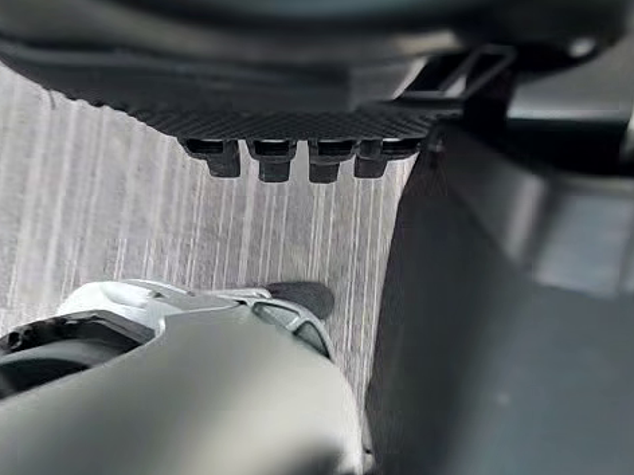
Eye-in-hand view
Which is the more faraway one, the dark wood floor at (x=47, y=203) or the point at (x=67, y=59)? the dark wood floor at (x=47, y=203)
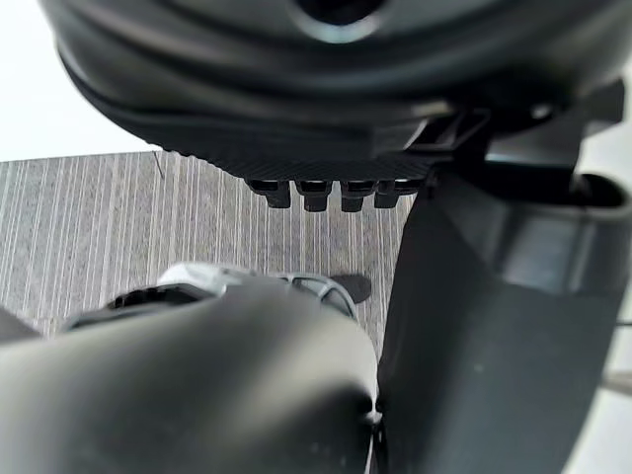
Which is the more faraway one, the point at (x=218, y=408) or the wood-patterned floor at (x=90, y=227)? the wood-patterned floor at (x=90, y=227)
